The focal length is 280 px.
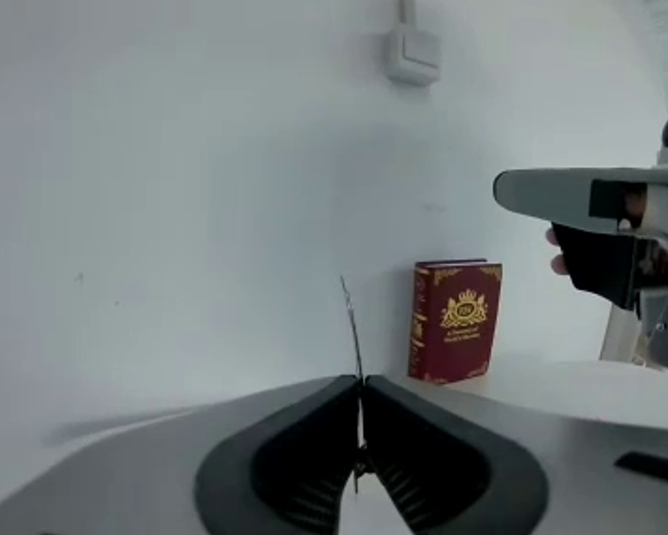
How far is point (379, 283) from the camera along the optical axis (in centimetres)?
48.3

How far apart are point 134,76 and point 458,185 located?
0.563 m

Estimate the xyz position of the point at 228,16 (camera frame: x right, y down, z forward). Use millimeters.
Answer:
(-165, -366, 320)

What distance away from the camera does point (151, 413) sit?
0.409 meters

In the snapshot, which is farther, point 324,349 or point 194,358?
point 324,349

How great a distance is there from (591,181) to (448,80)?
470mm

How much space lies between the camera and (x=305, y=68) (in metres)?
0.372

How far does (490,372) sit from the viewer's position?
0.506 metres

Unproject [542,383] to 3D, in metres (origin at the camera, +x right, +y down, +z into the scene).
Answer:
(0.394, 0.232, 0.451)

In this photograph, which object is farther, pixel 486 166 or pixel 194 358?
pixel 486 166

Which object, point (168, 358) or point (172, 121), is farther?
point (168, 358)

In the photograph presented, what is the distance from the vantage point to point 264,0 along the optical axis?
32.7cm

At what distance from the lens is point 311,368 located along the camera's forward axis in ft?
1.567

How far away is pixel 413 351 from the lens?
476 mm

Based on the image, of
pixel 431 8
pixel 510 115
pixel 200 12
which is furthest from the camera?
pixel 510 115

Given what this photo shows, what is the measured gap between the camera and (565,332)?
2.359 feet

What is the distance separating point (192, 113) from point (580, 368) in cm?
85.3

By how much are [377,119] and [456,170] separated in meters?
0.183

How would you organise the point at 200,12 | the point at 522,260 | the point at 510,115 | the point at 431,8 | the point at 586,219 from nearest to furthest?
the point at 586,219 < the point at 200,12 < the point at 431,8 < the point at 510,115 < the point at 522,260

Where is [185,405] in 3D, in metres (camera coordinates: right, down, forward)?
(-0.243, 0.227, 0.424)

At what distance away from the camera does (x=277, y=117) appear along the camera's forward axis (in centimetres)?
37.9

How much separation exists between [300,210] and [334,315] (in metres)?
0.180

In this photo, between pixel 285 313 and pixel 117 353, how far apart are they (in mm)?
269
